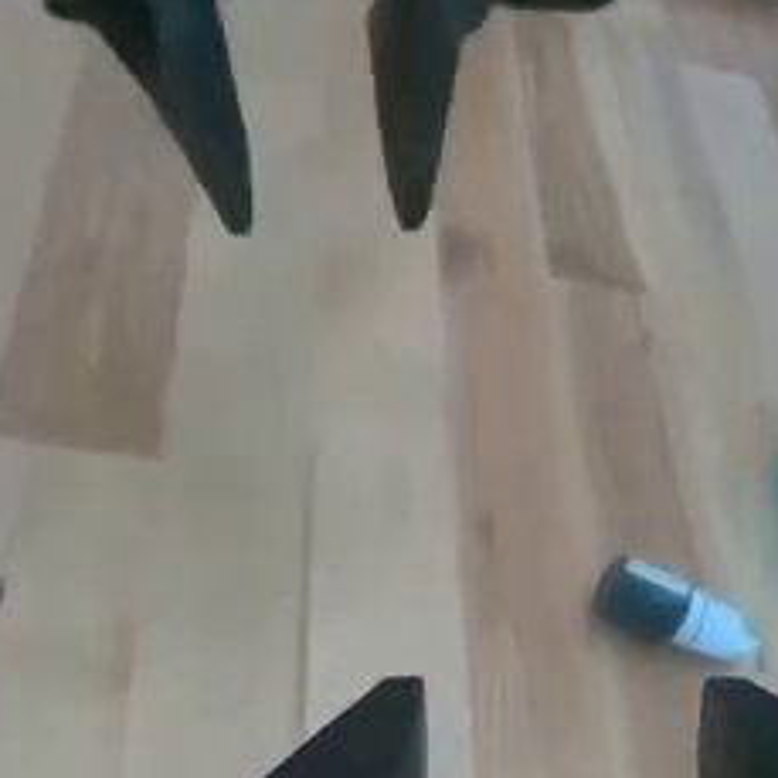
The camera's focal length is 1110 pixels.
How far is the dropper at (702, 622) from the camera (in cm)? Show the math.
Actual size ≈ 5.2 cm
Edge pixels: (600, 584), (759, 644)
Size in pixels = √((759 - 600)² + (644 - 584)²) = 170 px
Distance from the camera = focal length · actual size / size in pixels = 1110 · 5.2 / 170 = 34.0 cm
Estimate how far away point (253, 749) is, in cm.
26.8
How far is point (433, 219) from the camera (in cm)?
41.1
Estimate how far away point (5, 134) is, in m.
0.366
